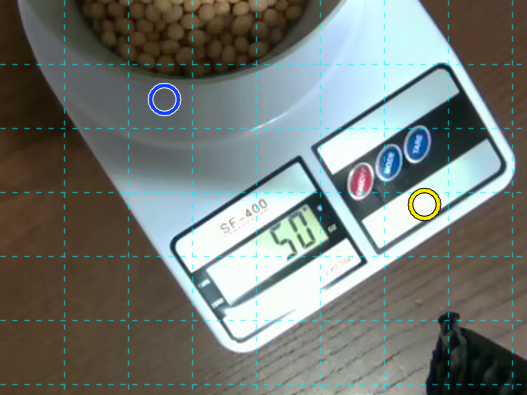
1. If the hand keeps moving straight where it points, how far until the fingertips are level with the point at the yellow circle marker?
11.6 cm.
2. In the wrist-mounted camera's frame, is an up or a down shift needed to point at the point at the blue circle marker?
Up.
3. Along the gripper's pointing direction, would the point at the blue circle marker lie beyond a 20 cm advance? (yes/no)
No.
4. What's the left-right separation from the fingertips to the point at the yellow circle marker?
Right: 9.8 cm.
